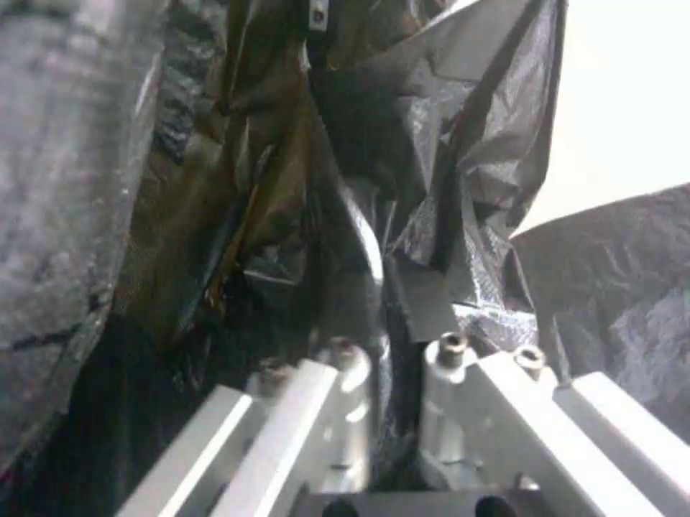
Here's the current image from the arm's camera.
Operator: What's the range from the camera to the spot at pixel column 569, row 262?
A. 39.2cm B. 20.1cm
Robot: A
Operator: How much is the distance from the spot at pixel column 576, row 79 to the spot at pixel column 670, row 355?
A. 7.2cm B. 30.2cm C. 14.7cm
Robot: B
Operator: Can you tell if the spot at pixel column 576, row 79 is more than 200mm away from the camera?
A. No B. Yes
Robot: B
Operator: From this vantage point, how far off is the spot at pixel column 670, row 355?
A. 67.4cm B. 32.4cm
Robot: B
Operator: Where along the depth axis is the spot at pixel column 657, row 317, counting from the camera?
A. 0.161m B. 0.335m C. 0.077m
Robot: B
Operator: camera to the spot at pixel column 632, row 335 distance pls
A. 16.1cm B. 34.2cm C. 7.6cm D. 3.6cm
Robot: B
